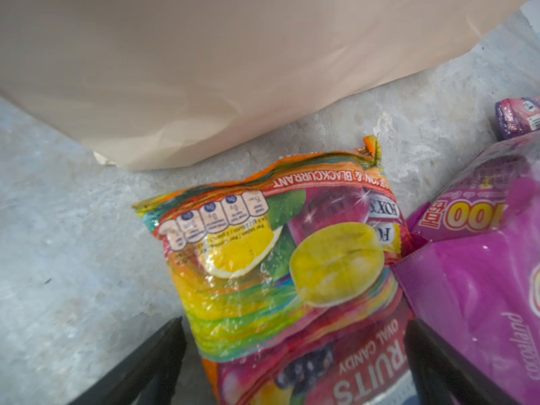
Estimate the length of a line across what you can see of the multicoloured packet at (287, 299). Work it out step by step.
True span ≈ 8.9 cm
Edge pixels: (191, 329), (389, 268)
Span in pixels = √((389 - 191)² + (329 - 268)²) = 207 px
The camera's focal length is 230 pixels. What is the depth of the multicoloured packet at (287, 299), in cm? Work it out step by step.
Distance from the camera = focal length × true span / span in pixels = 230 × 8.9 / 207 = 9.9 cm
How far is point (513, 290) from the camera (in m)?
0.10
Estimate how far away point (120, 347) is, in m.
0.09
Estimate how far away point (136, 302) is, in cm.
9.5
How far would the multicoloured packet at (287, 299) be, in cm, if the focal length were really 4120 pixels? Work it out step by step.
Distance from the camera = focal length × true span / span in pixels = 4120 × 8.9 / 207 = 177.1 cm
